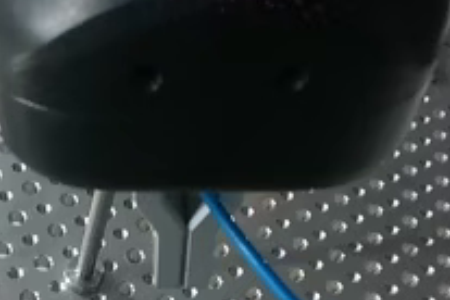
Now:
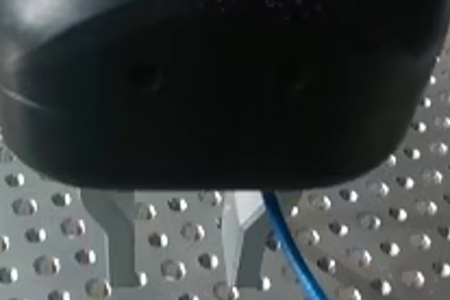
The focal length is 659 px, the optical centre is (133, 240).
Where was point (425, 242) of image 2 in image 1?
[218, 282]
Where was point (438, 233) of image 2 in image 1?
[229, 273]
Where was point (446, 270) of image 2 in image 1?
out of view
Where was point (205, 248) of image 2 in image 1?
out of view
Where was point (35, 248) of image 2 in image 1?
out of view
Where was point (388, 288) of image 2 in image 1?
out of view
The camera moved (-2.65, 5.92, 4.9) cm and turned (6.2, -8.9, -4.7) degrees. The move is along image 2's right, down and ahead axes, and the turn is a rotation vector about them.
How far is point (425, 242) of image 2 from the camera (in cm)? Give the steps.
Same point in image 1: (218, 282)
Lens distortion: small
Corrected for the turn = (218, 282) rotated by (-6.2, 8.9, 4.7) degrees = (320, 369)
Disparity in y = 369 - 242 = 127 px
Pixels from centre = 369 - 240 = 129 px
Depth = (focal length * move down - pixels from centre * move ahead) / disparity = (659 * 5.92 - 129 * 4.9) / 127 = (3901.28 - 632.1) / 127 = 3269.18 / 127 = 25.7 cm
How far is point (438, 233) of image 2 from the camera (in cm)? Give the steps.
Same point in image 1: (229, 273)
Lens distortion: small
Corrected for the turn = (229, 273) rotated by (-6.2, 8.9, 4.7) degrees = (332, 360)
Disparity in y = 360 - 233 = 127 px
Pixels from centre = 360 - 240 = 120 px
Depth = (focal length * move down - pixels from centre * move ahead) / disparity = (659 * 5.92 - 120 * 4.9) / 127 = (3901.28 - 588) / 127 = 3313.28 / 127 = 26.1 cm
